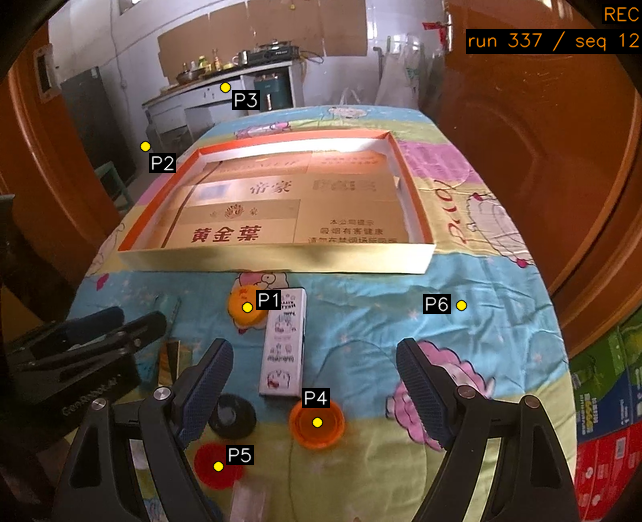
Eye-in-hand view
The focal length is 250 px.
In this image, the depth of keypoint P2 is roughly 193.9 cm.
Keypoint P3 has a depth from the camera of 120.3 cm.
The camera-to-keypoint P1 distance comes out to 17.1 cm.
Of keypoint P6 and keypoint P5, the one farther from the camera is keypoint P6.
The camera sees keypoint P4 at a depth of 12.3 cm.
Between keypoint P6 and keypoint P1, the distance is 15.9 cm.
